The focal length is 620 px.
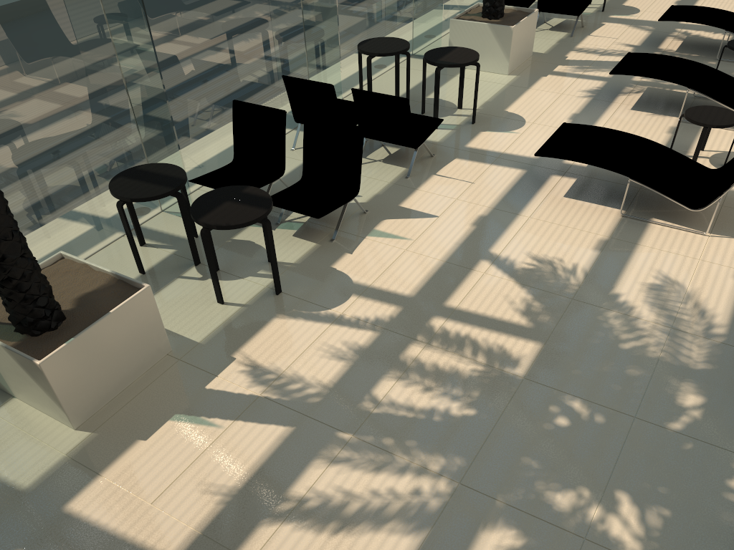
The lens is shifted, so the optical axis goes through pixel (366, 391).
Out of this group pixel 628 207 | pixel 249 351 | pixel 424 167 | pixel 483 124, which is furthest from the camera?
pixel 483 124

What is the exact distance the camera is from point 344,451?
4274 millimetres

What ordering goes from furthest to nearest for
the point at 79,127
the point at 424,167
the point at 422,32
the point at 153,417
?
1. the point at 422,32
2. the point at 424,167
3. the point at 79,127
4. the point at 153,417

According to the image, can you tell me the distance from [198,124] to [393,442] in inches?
178

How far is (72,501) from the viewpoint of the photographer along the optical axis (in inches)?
160

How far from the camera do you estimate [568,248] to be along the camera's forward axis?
234 inches

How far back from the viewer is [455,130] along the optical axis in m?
7.96

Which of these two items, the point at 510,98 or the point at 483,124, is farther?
the point at 510,98

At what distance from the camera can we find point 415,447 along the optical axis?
428cm

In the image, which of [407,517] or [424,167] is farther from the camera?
[424,167]

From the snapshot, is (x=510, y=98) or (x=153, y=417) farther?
(x=510, y=98)

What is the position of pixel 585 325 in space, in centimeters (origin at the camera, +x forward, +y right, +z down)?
(514, 180, -54)

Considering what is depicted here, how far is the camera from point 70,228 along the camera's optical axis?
5.85 m

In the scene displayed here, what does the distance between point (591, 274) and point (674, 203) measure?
1.70 meters

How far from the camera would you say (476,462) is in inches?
164

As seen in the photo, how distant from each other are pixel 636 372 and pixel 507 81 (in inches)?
244

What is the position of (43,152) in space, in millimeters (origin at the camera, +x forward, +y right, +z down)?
(5368, -2780, -2049)

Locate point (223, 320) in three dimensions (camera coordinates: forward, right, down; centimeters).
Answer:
(535, -123, -61)

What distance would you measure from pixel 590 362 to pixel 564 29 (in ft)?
28.4

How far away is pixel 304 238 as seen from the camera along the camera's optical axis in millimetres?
6243

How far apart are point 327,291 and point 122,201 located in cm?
192

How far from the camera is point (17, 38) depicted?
487cm

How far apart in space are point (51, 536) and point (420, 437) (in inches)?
96.3
